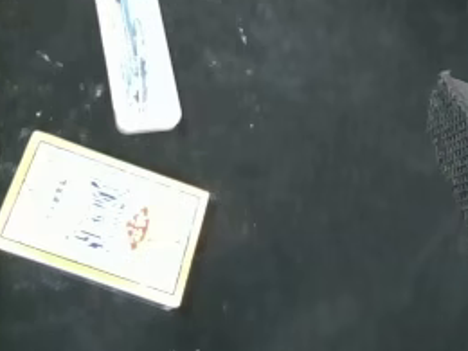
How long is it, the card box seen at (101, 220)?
97 mm
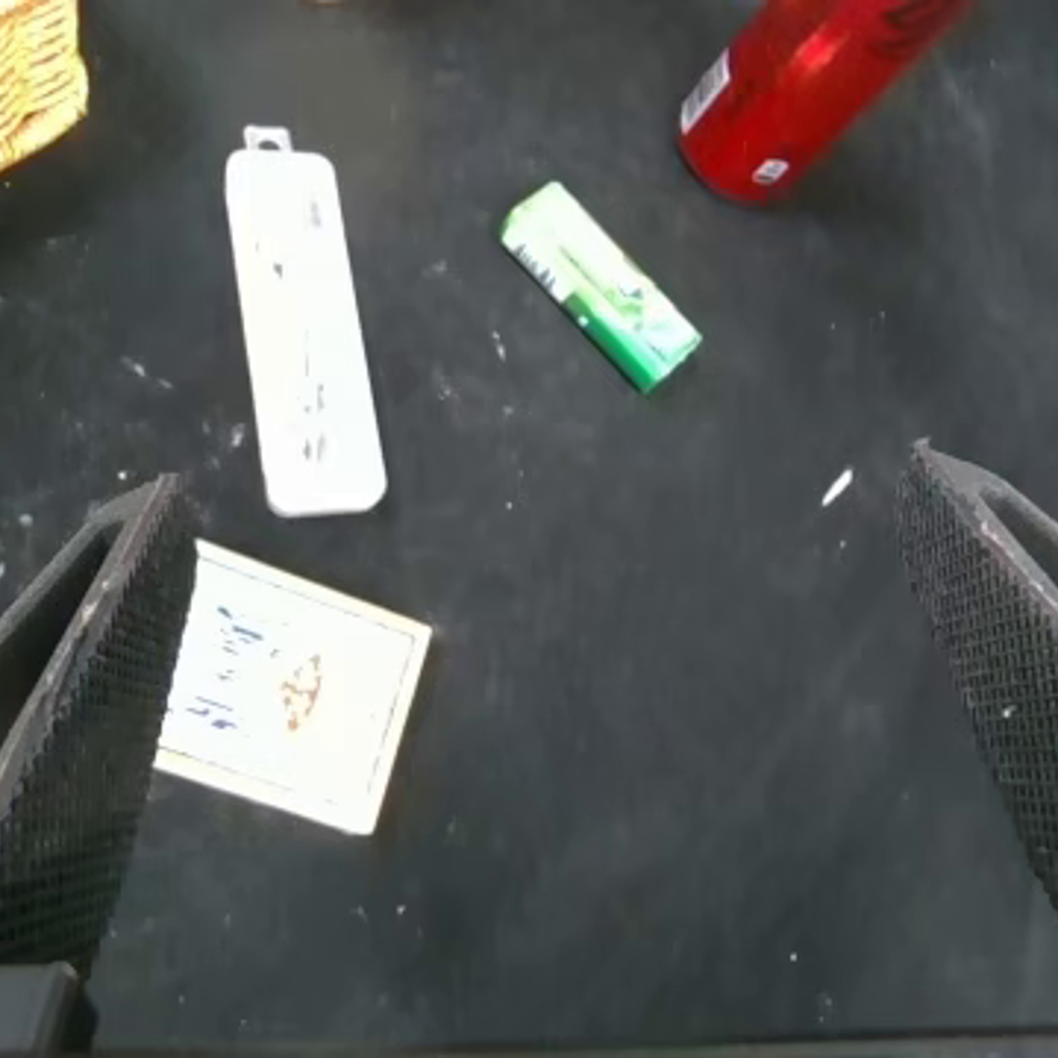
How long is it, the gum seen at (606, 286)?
82 mm
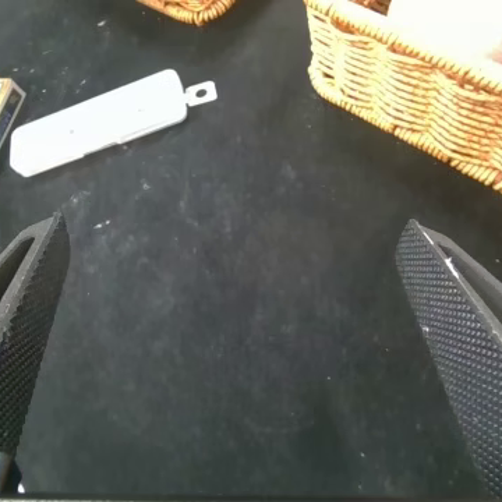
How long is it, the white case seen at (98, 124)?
130 mm
